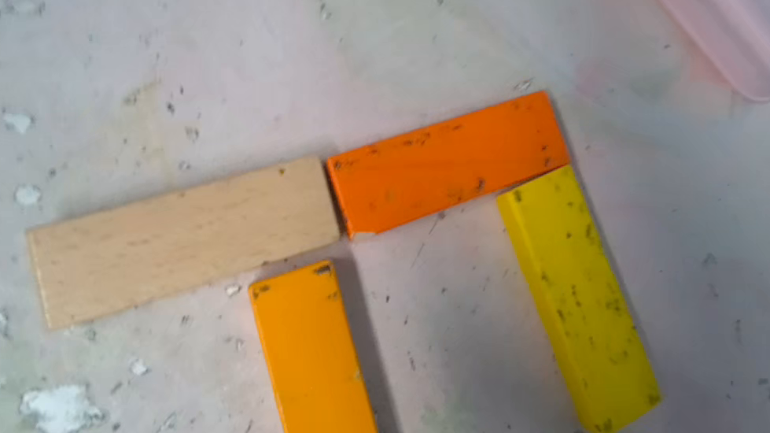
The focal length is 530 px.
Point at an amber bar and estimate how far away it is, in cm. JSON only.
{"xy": [328, 413], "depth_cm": 17.1}
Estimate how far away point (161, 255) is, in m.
0.167
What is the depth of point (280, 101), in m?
0.196
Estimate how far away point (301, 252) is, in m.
0.177
